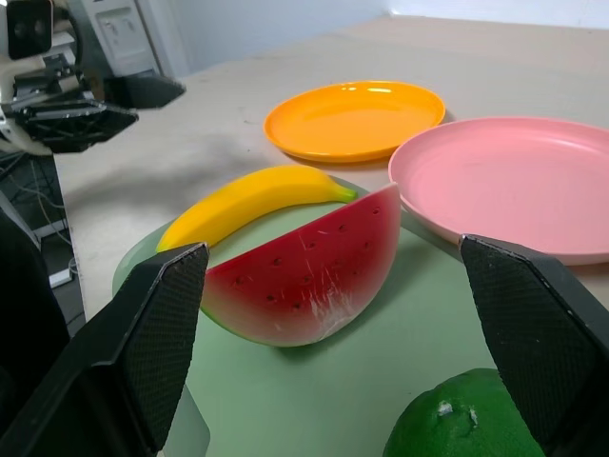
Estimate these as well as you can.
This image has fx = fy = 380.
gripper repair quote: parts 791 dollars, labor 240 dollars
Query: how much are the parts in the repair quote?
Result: 791 dollars
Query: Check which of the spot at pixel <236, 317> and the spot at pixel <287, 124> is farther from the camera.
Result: The spot at pixel <287, 124>
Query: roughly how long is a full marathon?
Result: about 42 km, or 26 miles
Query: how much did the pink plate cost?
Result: can't tell from the photo
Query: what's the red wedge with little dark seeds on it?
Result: it looks like a toy slice of watermelon.
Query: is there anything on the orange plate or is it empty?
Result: the orange plate is empty.
